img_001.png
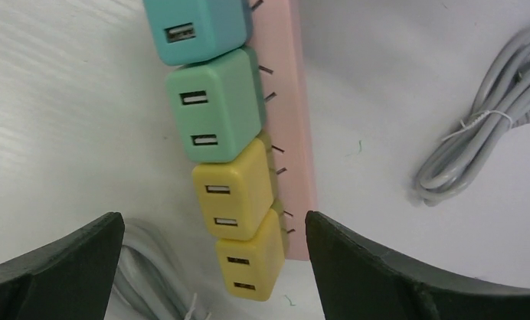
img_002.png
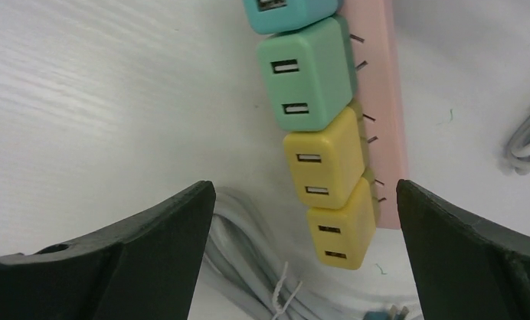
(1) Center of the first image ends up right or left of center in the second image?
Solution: right
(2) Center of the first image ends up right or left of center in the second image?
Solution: right
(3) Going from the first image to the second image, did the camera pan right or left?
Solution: left
